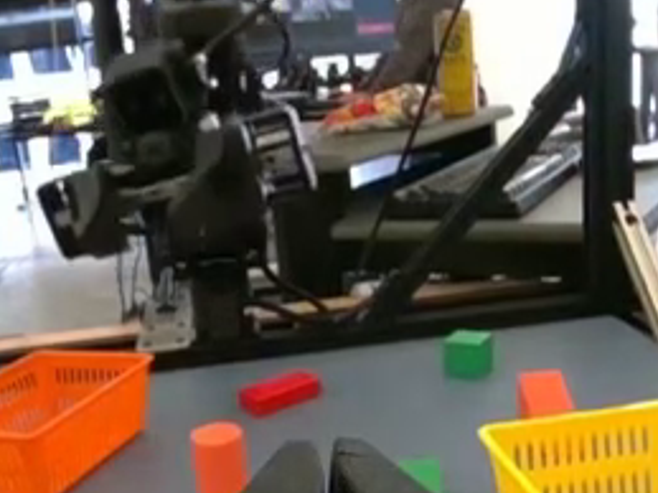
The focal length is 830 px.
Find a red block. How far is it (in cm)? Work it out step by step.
Position in the image: (283, 390)
Opposite edges: (242, 406), (319, 380)
Span in pixels = sqrt((319 - 242)**2 + (406 - 380)**2) = 81 px
Actual span ~ 6.5 cm
Depth = focal length * actual span / span in pixels = 830 * 6.5 / 81 = 66.6 cm
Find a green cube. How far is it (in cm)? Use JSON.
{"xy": [471, 351], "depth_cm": 64.8}
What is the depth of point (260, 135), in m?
0.51
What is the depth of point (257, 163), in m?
0.51
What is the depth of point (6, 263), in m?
4.70
